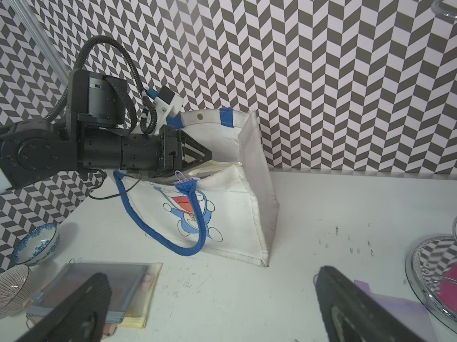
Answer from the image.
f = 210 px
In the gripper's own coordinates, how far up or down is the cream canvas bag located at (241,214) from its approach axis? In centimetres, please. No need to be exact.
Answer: down 14
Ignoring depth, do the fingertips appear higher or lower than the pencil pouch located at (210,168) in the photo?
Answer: Lower.
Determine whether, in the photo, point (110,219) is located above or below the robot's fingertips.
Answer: Above.
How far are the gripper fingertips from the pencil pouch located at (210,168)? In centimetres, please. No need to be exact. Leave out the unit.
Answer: 23
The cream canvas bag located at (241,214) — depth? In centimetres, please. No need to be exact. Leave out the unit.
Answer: 35
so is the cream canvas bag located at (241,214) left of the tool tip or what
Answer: No.
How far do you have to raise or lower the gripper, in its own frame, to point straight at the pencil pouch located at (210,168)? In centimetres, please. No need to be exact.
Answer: down 6
